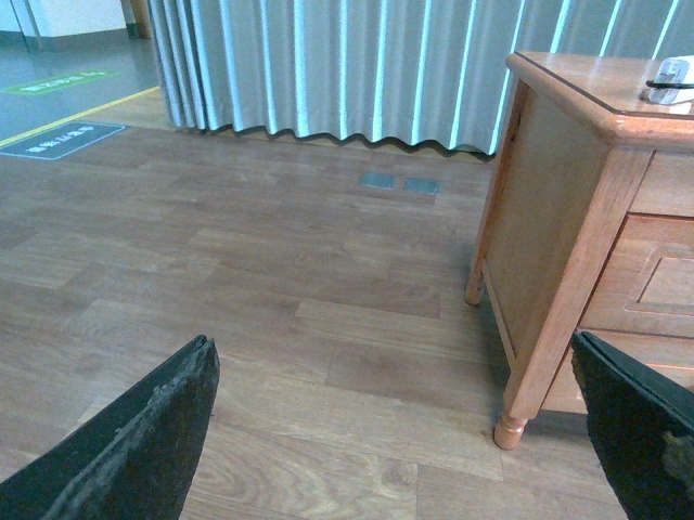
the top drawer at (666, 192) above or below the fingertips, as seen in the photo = above
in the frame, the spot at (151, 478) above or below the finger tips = below
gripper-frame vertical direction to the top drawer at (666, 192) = down
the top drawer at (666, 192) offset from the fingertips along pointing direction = 311 mm
